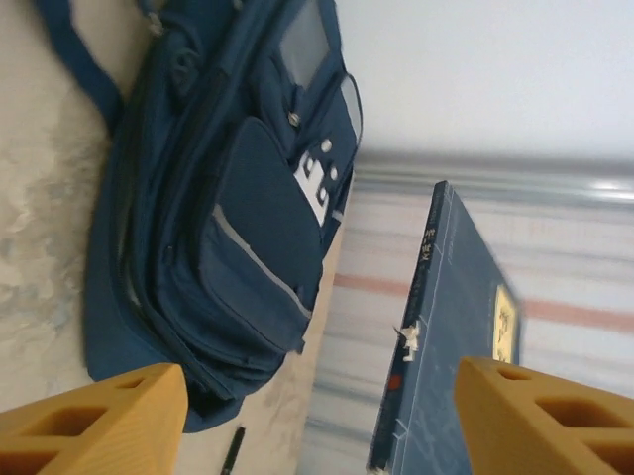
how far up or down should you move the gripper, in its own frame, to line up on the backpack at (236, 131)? 1.6 cm up
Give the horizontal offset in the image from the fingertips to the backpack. 6.3 cm to the left
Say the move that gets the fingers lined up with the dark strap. 14.2 cm to the left, 7.0 cm up
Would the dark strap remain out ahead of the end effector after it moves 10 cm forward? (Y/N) Y
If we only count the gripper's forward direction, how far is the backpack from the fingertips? 22.3 cm
